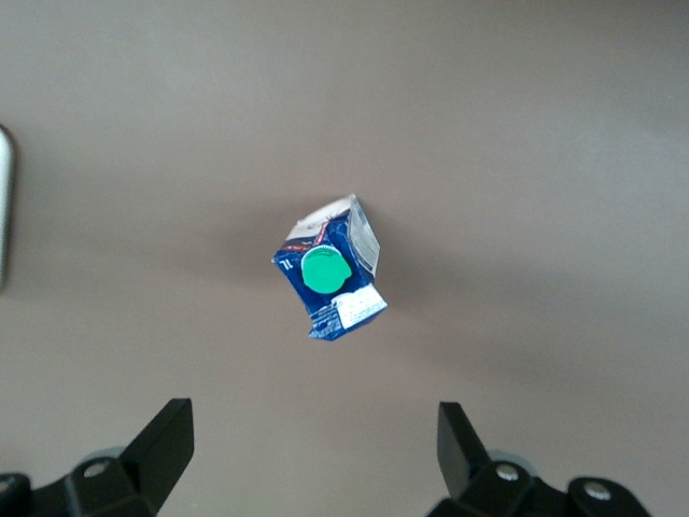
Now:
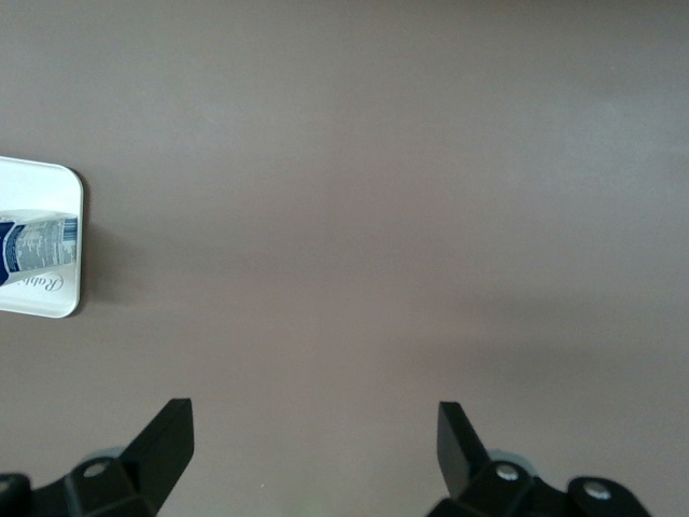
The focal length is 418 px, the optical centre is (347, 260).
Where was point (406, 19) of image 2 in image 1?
out of view
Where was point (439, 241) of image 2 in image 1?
[429, 272]
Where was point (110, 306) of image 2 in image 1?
[37, 290]
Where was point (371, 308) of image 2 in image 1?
hidden
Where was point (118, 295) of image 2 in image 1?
[48, 280]
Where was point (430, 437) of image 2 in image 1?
[385, 481]
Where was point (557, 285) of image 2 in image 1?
[555, 340]
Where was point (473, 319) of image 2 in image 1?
[453, 363]
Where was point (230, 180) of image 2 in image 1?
[192, 165]
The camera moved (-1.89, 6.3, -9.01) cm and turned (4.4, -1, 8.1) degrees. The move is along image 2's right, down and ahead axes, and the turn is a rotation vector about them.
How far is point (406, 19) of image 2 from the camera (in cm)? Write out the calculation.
Match in image 1: out of view, so can't triangulate
Estimated depth ≈ 53.3 cm
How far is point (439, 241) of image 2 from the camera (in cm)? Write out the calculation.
Match in image 1: (429, 272)
Lens distortion: small
Corrected for the turn = (429, 272) rotated by (-4.4, 1, -8.1) degrees = (440, 292)
Shift in y = 292 - 241 = 51 px
Pixels from centre = 292 - 260 = 32 px
Depth = (focal length * move down - pixels from centre * move ahead) / shift = (418 * 6.3 - 32 * (-9.01)) / 51 = (2633.4 - (-288.32)) / 51 = 2921.72 / 51 = 57.3 cm
